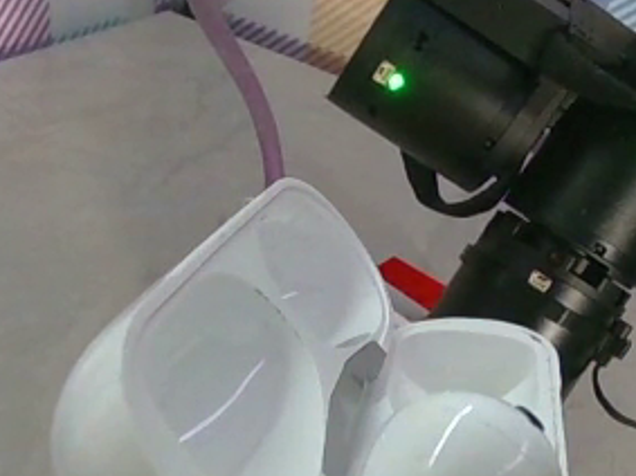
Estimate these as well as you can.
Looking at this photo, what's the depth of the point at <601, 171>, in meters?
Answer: 0.272 m.
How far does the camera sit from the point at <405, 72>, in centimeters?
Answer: 27.0 cm.
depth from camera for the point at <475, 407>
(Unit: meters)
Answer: 0.065 m.
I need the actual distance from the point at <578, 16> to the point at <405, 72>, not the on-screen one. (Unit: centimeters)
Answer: 5.8 cm.
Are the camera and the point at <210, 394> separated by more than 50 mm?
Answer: Yes.
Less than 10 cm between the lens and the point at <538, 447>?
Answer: Yes.
